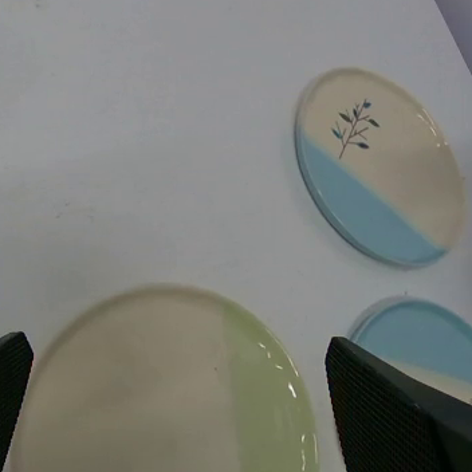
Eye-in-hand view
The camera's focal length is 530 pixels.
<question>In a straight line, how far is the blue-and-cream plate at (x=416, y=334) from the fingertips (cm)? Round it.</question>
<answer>37 cm</answer>
